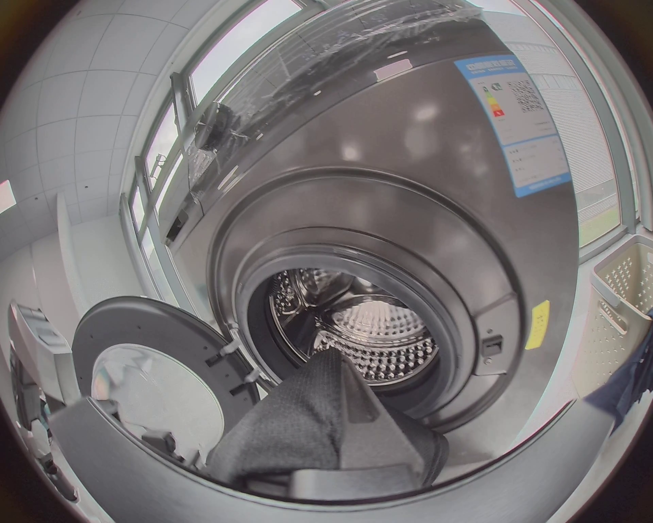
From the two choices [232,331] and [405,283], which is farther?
[232,331]

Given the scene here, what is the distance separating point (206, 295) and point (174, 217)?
0.495ft

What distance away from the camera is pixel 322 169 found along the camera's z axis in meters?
0.135

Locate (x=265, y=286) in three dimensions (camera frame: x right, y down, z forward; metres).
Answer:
(-0.098, 0.040, 0.270)

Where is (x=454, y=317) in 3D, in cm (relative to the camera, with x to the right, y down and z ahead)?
(11.5, 5.0, 13.4)

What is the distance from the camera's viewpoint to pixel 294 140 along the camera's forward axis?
0.132m

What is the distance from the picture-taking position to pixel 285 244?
183 millimetres

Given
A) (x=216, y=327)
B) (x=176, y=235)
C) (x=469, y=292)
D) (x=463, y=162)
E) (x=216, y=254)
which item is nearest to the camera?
(x=463, y=162)

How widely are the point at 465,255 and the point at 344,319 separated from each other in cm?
48.0

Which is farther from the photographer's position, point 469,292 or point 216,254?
point 216,254

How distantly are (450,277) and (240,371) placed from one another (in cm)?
36.2

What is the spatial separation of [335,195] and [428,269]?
0.100 metres

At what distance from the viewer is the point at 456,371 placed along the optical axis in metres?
0.145

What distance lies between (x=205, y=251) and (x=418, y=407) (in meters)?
0.385

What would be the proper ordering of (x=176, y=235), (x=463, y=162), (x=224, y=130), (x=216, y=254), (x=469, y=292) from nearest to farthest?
1. (x=463, y=162)
2. (x=469, y=292)
3. (x=224, y=130)
4. (x=216, y=254)
5. (x=176, y=235)

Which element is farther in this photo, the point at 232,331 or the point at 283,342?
the point at 283,342

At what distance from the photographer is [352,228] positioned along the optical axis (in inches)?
5.91

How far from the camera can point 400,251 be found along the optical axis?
140 mm

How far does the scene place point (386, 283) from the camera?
14.7 cm

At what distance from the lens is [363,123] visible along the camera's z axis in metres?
0.109

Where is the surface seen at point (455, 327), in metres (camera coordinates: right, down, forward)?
(0.119, 0.061, 0.135)

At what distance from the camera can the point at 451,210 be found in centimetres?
10.9

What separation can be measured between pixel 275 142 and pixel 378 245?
0.427 feet
